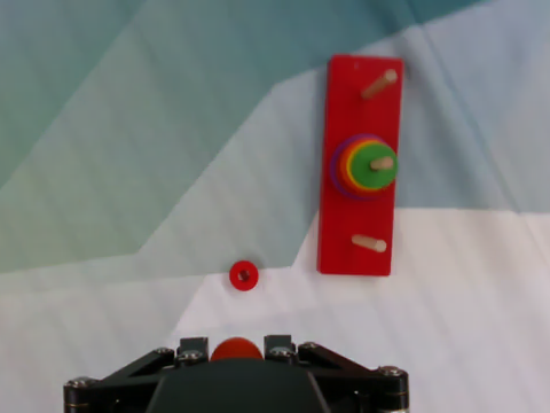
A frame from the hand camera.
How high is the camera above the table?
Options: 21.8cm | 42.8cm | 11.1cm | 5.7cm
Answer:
42.8cm
